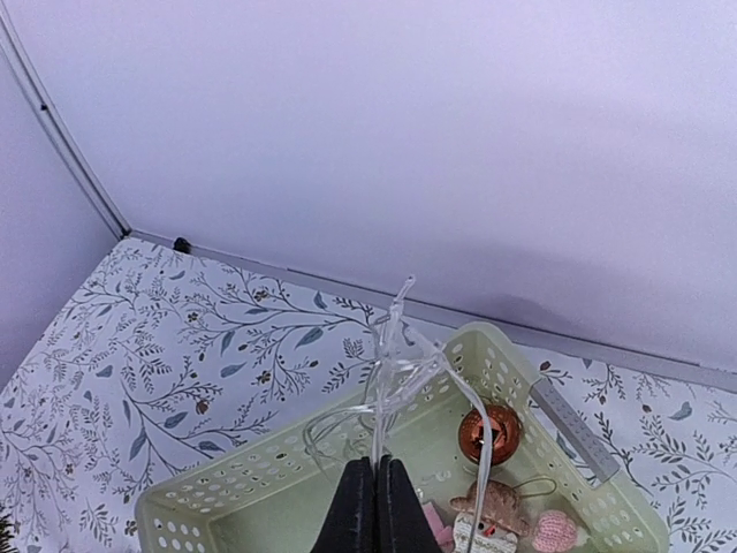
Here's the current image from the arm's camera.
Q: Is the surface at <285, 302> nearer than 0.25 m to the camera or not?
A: No
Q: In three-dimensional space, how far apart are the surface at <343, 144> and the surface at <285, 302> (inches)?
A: About 8.0 in
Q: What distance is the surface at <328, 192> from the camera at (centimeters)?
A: About 35.5 cm
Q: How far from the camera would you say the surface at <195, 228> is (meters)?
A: About 0.527 m
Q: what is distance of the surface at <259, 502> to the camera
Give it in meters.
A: About 0.284 m
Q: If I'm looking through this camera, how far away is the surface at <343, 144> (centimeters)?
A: About 30.4 cm
